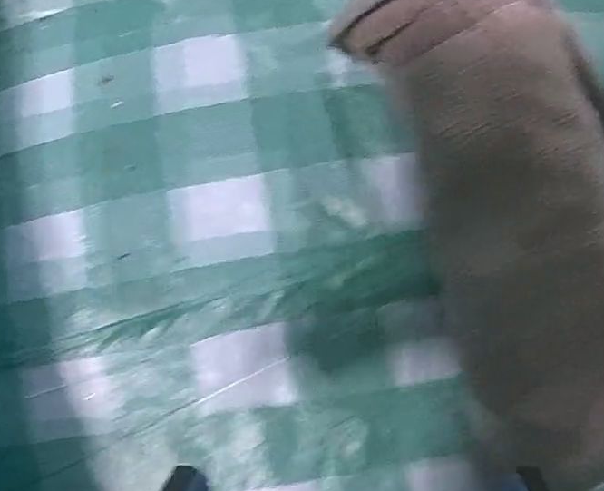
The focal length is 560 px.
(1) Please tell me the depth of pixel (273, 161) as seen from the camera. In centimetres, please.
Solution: 19.9
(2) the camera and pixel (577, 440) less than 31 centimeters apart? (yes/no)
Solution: yes
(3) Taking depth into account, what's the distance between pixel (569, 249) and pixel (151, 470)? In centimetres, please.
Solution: 15.9
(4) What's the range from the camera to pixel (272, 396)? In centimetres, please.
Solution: 18.9
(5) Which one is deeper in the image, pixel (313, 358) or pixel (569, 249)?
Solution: pixel (313, 358)
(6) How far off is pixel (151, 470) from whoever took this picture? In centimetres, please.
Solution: 18.5
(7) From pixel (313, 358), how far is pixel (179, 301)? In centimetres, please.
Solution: 5.1
